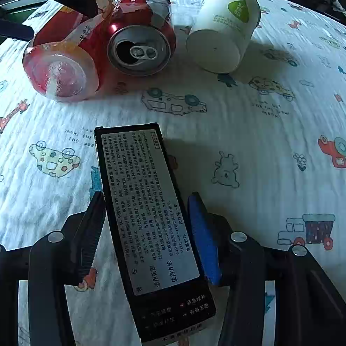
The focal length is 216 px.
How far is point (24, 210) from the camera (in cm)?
13.7
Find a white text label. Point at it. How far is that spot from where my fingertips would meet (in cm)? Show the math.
Where the fingertips would meet: at (146, 202), depth: about 12.9 cm
White text label: at (149, 220), depth: about 10.2 cm
Forward = object depth - fingertip depth = 10.2 - 12.9 = -2.7 cm
Right of the fingertips: about 0.1 cm
Down from the fingertips: about 0.1 cm
Distance = sqrt(forward^2 + right^2 + down^2) = sqrt((-2.7)^2 + 0.1^2 + 0.1^2) = 2.7 cm
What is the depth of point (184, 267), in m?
0.087
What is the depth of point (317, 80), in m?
0.184
